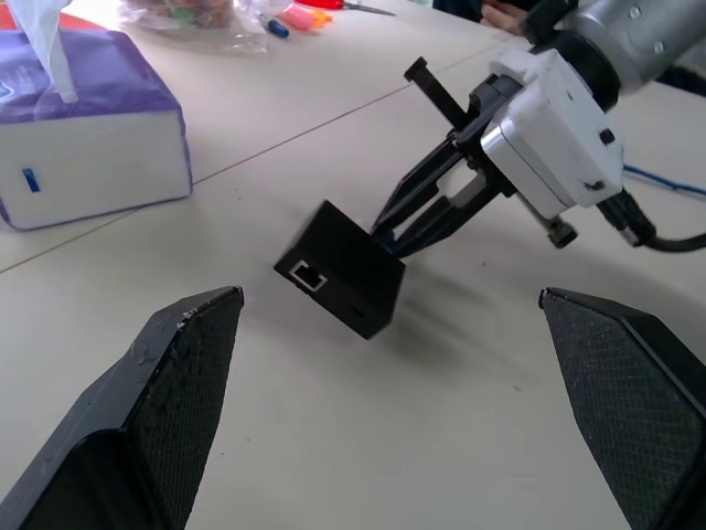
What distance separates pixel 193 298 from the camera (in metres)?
0.087

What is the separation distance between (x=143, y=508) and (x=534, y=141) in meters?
0.157

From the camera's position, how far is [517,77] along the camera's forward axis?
0.192 metres

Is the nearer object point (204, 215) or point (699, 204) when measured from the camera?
point (204, 215)

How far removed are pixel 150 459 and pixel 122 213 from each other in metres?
0.231

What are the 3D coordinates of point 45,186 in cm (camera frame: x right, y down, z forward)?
(-16.1, -4.2, 22.4)

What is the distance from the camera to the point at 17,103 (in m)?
0.202

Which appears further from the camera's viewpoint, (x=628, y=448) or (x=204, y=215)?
(x=204, y=215)

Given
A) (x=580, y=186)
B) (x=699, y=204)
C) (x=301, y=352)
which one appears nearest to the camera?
(x=580, y=186)

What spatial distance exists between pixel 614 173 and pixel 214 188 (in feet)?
0.737

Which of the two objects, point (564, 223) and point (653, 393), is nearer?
point (653, 393)

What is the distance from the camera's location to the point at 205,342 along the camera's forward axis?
7.9cm

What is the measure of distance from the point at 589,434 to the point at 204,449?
0.073m

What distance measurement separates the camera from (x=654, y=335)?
69mm

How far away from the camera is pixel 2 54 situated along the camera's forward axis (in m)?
0.230

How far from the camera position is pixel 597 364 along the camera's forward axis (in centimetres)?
8.0

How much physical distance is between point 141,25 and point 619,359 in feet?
1.649

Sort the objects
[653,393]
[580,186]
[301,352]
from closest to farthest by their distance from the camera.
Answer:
1. [653,393]
2. [580,186]
3. [301,352]

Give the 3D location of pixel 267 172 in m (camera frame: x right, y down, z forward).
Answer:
(-0.060, -0.065, 0.302)

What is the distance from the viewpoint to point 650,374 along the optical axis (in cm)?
6.4

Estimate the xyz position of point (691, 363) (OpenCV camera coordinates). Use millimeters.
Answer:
(50, 14, 63)

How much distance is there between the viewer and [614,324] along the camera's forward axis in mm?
73

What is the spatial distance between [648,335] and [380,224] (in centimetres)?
18.0
